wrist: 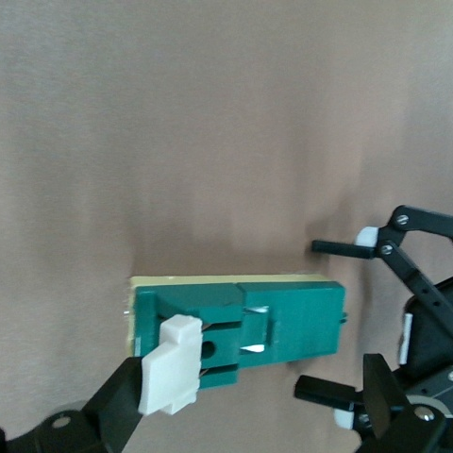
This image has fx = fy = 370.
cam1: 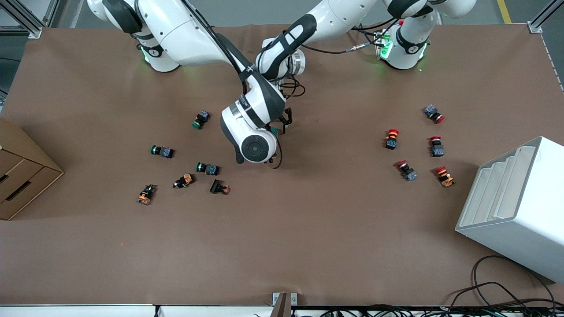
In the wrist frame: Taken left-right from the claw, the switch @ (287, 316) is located 0.6 inches right.
